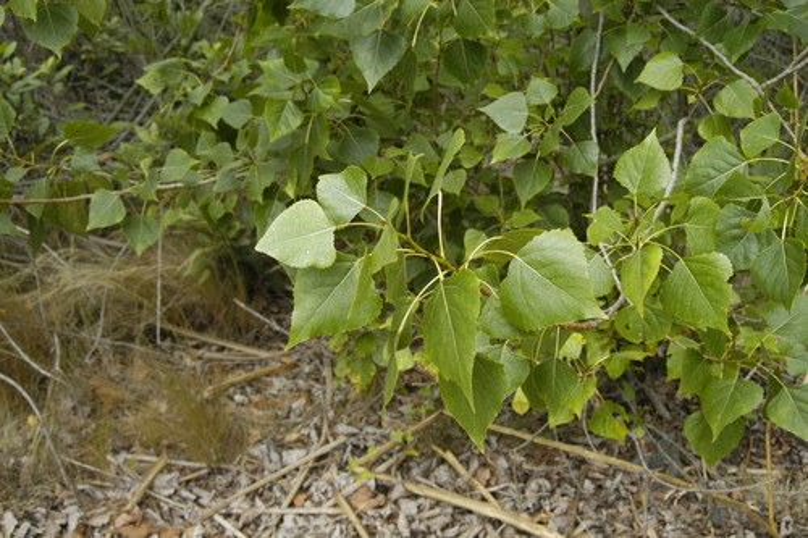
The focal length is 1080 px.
Could you figure out which of the spot at pixel (753,428) and the shaded leaf at (301,236) is farther away? -> The spot at pixel (753,428).
From the camera, how far is the spot at pixel (558,277), in cm? -> 59.3 cm.
Looking at this photo, what's the depth of the green leaf at (453,328), in cm? -> 57.4 cm.
The thin branch at (674,167) is how far from the camera, in cm? -> 78.8 cm.
From where this photo was taken, how far away is the spot at pixel (728,403), in cm? -> 72.5 cm.
How far into the scene is the spot at pixel (41,454), counting from the camera, in cm? -> 117.9 cm.
What's the length of the vector from the thin branch at (674,167) to the spot at pixel (728,403), in cm? -> 17.7 cm.
Can you measure the green leaf at (453,328) to the shaded leaf at (301,236), in cm? -> 10.3 cm.
